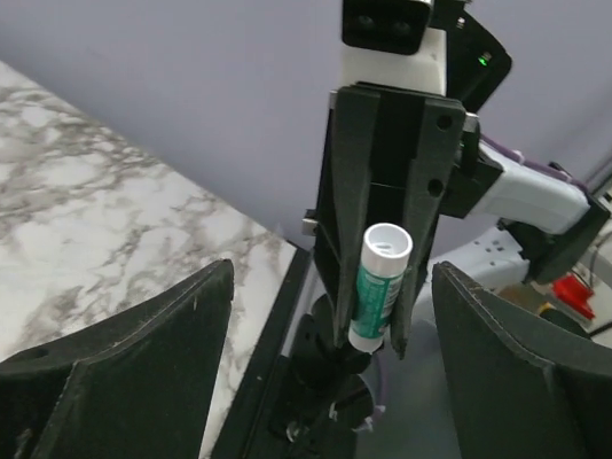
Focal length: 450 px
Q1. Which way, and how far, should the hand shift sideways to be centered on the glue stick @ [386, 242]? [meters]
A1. 0.021 meters right

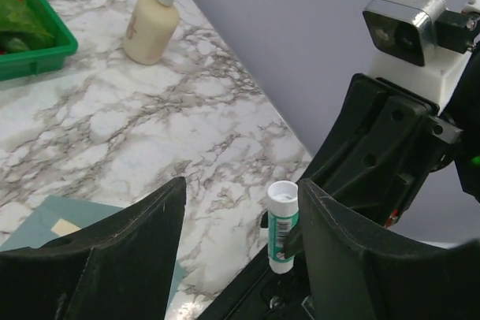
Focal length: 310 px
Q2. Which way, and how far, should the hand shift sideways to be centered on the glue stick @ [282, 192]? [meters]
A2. 0.023 meters right

